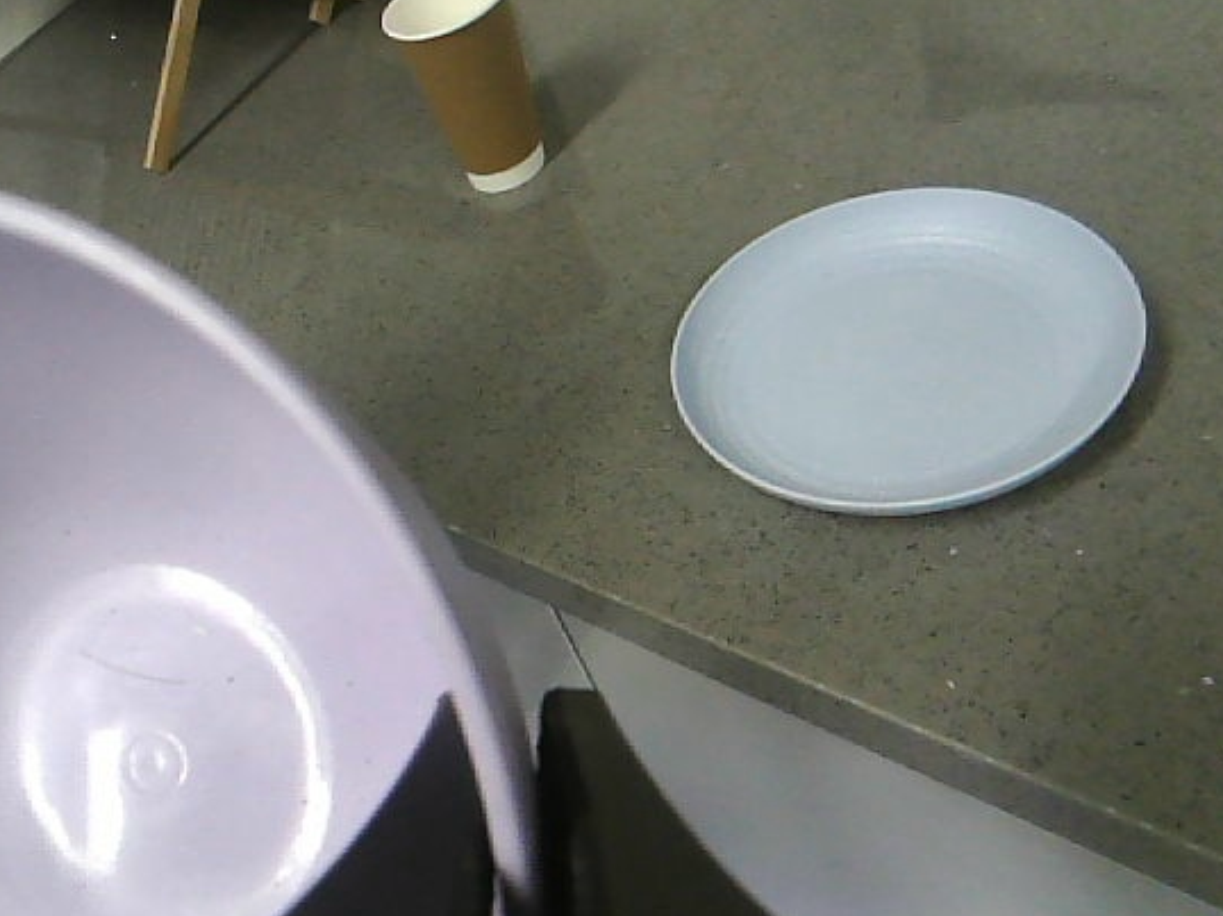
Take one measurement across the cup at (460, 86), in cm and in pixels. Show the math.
Physical size ≈ 6.9 cm
Edge pixels: (425, 95), (527, 70)
Size in pixels = sqrt((527 - 425)^2 + (95 - 70)^2) = 105 px
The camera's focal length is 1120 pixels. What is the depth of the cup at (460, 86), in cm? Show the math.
Distance = focal length * physical size / size in pixels = 1120 * 6.9 / 105 = 73.6 cm
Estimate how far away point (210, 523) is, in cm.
14.4
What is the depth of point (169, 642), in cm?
15.3
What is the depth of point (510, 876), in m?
0.094
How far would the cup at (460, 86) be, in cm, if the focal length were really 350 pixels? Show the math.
Distance = focal length * physical size / size in pixels = 350 * 6.9 / 105 = 23.0 cm
